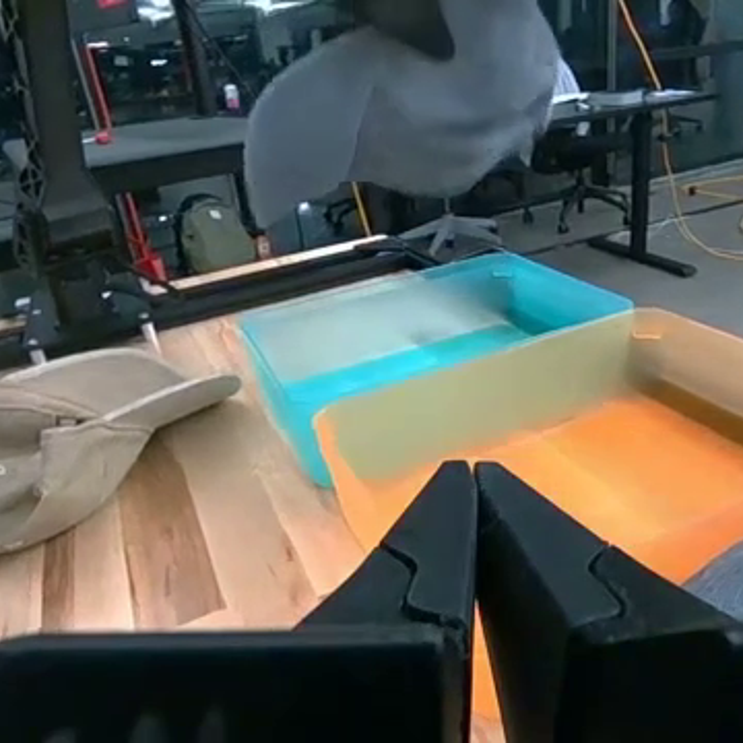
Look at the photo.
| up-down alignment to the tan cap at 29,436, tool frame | 134mm down |
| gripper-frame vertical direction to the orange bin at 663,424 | down |
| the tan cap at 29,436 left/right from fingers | 261mm left |
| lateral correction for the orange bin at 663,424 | 158mm right |
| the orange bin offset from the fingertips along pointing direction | 321mm |
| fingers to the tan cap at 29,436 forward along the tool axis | 291mm |
